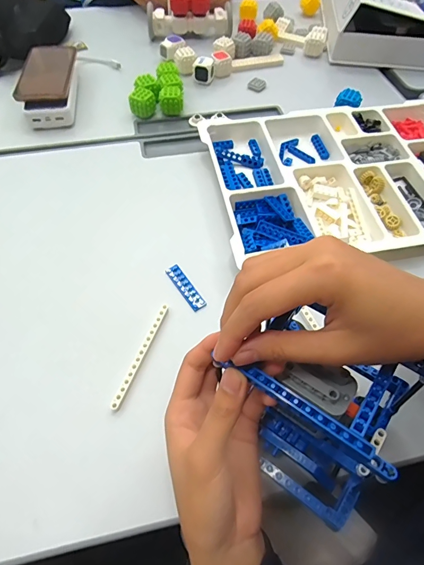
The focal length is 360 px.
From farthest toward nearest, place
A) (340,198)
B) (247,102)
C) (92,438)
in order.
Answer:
(247,102)
(340,198)
(92,438)

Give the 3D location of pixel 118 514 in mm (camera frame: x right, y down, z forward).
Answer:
(-78, 194, 303)

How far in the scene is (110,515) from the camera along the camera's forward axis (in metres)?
0.30

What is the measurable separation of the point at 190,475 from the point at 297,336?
11.3 centimetres

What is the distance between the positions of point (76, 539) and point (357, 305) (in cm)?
28.6

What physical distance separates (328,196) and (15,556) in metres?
0.49

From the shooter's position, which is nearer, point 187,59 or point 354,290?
point 354,290

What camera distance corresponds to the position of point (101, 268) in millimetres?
470

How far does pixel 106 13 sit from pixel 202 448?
2.897 feet

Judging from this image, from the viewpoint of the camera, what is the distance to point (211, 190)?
1.609 feet

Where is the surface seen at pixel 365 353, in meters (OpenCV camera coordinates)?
(0.082, 0.038, 0.194)

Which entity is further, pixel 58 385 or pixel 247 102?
pixel 247 102

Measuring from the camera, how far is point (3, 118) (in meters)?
0.54

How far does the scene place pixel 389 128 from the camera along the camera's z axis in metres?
0.53

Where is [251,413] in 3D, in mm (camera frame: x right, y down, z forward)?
(30, 98, 273)

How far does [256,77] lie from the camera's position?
0.64 metres

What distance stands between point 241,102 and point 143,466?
558 millimetres

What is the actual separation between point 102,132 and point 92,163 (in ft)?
0.21

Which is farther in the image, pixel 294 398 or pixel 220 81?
pixel 220 81

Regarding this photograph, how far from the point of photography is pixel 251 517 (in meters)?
0.24

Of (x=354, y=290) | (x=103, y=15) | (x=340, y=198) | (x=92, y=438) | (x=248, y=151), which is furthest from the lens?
(x=103, y=15)

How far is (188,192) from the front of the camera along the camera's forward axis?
50.2cm

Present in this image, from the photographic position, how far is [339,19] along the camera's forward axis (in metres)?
0.66
